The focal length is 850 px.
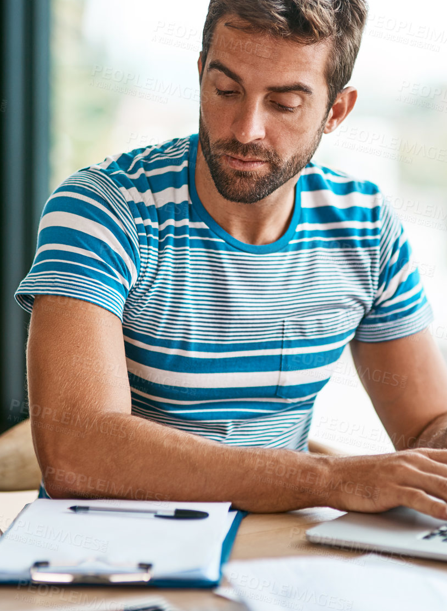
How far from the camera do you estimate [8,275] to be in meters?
3.58

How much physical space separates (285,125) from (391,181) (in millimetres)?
1090

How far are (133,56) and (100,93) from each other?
9.2 inches

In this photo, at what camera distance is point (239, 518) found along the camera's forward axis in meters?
0.98

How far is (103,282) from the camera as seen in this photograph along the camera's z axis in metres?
1.21

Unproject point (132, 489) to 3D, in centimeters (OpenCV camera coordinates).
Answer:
(-11, 22, 103)

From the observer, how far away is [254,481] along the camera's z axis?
1.02m

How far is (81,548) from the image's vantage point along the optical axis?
2.72 feet

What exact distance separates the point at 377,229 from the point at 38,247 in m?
0.61

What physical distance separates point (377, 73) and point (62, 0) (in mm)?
1633

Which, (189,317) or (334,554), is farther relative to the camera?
(189,317)

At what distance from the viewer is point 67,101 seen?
11.4ft

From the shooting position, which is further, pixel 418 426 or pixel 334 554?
pixel 418 426

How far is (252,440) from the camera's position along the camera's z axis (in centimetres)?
146

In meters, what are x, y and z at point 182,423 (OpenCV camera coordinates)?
(-0.07, 0.19, 1.40)

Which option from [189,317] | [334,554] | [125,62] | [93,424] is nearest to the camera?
[334,554]

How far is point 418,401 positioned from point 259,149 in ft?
1.72

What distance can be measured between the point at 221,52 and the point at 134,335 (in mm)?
465

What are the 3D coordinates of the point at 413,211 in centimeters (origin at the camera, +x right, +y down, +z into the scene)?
(52, -26, 232)

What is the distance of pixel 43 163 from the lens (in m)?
3.50

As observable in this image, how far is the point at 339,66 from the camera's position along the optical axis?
1448mm

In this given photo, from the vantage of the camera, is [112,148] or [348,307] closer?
[348,307]

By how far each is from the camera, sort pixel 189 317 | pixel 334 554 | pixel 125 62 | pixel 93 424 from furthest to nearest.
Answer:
1. pixel 125 62
2. pixel 189 317
3. pixel 93 424
4. pixel 334 554
